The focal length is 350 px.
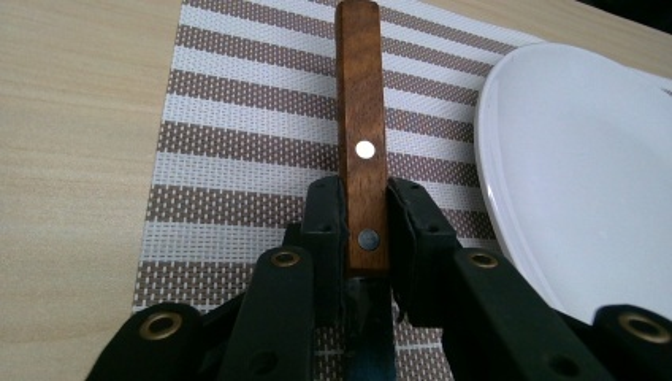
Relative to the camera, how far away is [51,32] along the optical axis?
0.364 ft

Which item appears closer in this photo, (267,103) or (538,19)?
(267,103)

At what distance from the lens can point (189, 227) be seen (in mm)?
98

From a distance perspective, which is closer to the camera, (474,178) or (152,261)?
(152,261)

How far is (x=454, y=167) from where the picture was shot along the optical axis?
0.472 ft

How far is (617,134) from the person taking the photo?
190 millimetres

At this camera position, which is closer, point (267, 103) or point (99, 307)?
point (99, 307)

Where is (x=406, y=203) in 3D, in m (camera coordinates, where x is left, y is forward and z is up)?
(-0.017, 0.085, -0.003)

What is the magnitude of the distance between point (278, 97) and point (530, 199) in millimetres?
111

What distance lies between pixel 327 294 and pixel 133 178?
0.219 feet

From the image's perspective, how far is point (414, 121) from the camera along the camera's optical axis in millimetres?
148

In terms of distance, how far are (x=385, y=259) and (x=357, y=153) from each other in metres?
0.030

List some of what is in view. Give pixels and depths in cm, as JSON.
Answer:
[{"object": "wooden-handled utensil", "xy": [362, 135], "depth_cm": 9.7}, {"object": "striped placemat", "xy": [238, 143], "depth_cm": 11.5}, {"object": "white plate", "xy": [585, 183], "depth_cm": 16.2}]

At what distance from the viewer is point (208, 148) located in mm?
111

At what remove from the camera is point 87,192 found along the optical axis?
0.094 m

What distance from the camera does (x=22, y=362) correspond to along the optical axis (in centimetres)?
7.5

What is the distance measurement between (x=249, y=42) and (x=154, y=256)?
0.090 m

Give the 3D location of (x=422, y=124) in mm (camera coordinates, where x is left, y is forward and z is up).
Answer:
(-37, 149, 29)
